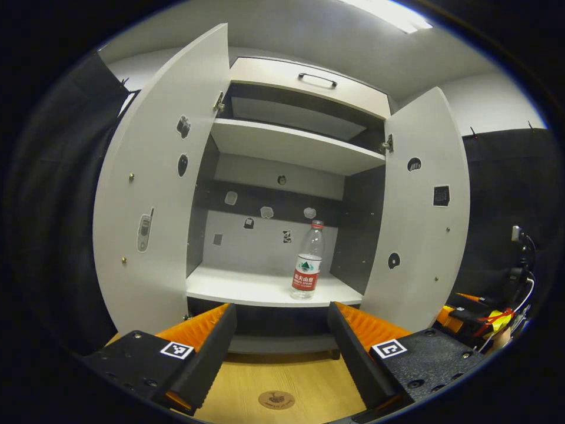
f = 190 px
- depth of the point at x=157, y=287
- 0.206 meters
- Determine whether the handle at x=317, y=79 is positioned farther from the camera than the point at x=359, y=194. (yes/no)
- no
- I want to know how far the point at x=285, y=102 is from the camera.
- 0.496 meters
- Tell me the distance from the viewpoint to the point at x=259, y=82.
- 0.398 meters
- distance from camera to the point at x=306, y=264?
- 0.419 meters
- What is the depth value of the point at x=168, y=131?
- 0.187 meters
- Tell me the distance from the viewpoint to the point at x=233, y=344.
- 0.378 meters
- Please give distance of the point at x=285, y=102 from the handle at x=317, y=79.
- 0.133 meters
